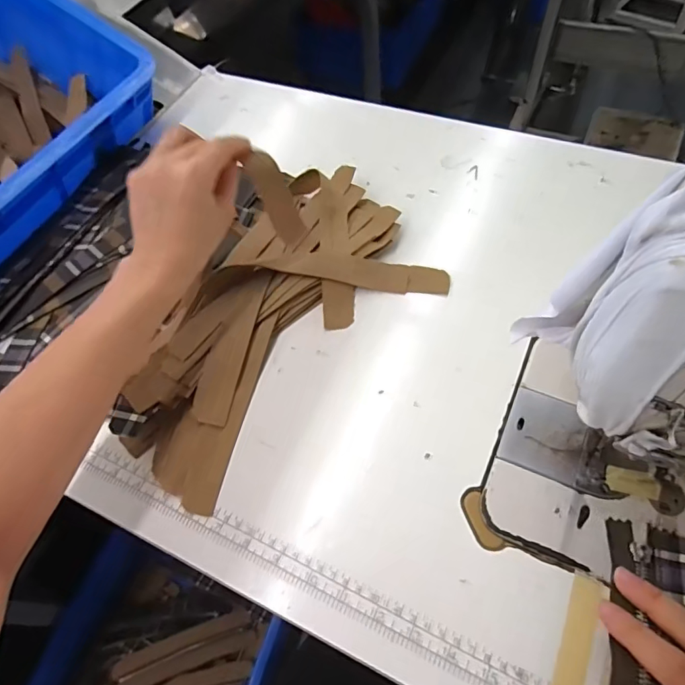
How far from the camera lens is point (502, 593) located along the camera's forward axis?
1.020 feet

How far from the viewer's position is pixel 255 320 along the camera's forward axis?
0.422 metres

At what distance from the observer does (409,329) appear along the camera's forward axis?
1.395ft

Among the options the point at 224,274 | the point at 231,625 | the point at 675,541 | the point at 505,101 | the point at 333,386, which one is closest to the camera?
the point at 675,541

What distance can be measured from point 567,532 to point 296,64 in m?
1.576

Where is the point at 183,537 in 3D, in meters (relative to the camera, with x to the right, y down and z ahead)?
(-0.116, 0.142, 0.351)

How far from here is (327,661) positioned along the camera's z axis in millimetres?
471

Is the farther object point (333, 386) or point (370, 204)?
point (370, 204)

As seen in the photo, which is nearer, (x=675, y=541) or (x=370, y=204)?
(x=675, y=541)

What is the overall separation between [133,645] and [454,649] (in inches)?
33.74

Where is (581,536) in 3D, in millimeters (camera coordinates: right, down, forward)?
(163, 132, 323)

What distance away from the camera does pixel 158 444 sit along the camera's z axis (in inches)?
15.22

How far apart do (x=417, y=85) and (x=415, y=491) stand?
2062 millimetres

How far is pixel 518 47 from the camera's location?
5.992ft

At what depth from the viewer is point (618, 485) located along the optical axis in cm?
33.6

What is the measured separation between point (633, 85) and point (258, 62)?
1.219m

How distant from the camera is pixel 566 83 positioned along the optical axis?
1782 mm

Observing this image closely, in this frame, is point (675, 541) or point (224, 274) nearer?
point (675, 541)

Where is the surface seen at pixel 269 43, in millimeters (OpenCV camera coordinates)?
(-227, -927, 1527)

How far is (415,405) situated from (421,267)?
0.137 meters

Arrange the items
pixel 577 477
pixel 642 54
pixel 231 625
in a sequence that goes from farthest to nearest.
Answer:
pixel 642 54 → pixel 231 625 → pixel 577 477

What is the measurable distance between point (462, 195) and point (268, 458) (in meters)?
0.327

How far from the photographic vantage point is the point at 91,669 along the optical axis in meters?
0.929
